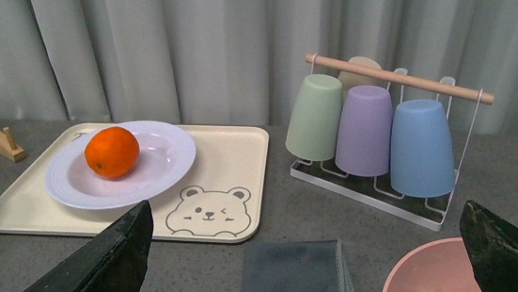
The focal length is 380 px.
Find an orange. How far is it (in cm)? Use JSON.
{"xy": [112, 152], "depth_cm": 55.4}
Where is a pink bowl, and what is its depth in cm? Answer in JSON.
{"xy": [423, 272], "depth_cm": 34.9}
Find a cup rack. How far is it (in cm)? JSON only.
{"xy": [375, 192], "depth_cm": 54.7}
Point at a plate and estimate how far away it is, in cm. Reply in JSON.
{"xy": [168, 150], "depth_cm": 64.8}
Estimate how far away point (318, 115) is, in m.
0.510
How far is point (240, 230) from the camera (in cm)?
49.6
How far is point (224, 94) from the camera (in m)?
0.705
